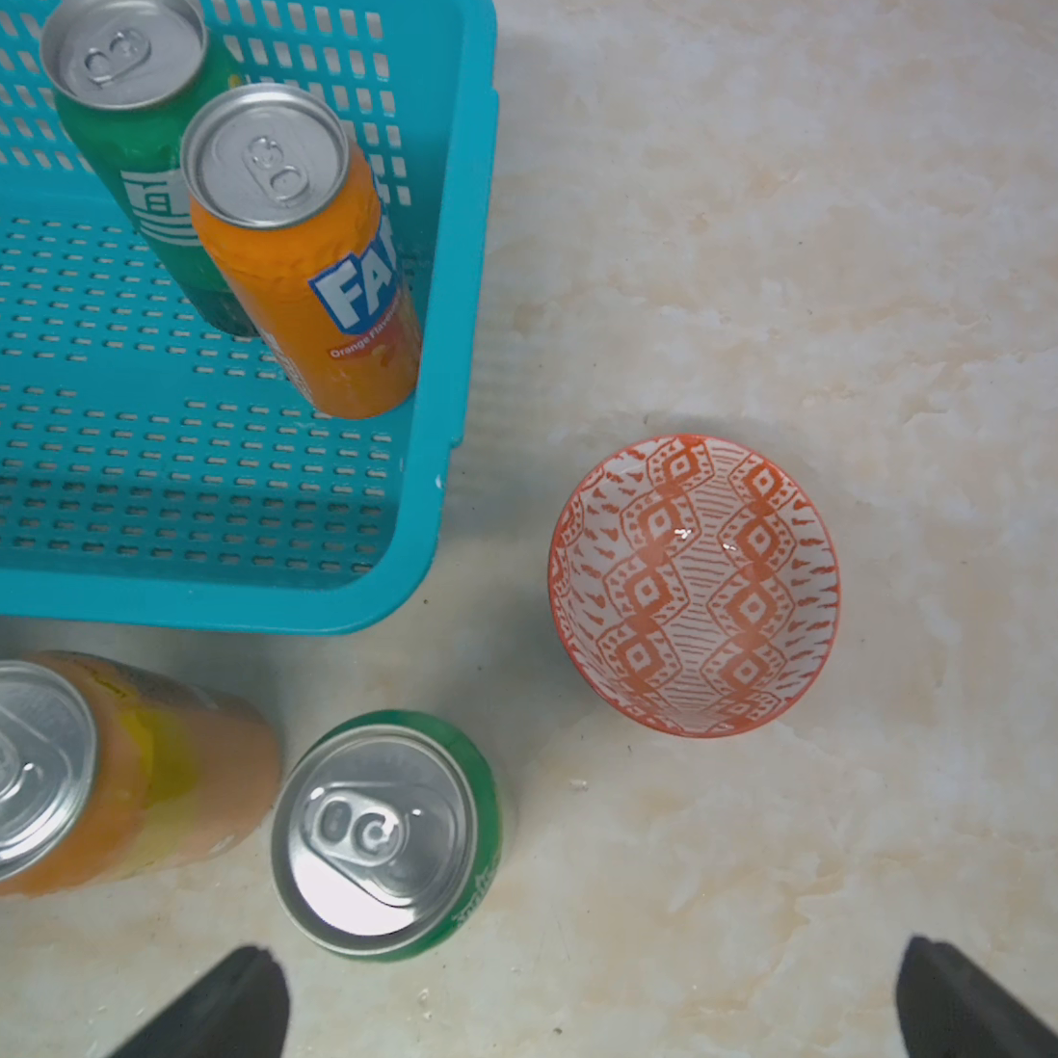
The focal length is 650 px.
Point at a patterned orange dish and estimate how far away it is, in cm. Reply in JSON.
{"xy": [695, 568], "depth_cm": 29.9}
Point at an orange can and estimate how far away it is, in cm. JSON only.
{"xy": [290, 219], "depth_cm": 20.7}
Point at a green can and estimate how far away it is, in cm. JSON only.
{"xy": [386, 812], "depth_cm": 17.4}
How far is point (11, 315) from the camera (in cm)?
31.8
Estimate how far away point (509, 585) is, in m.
0.304
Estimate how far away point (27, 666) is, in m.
0.175
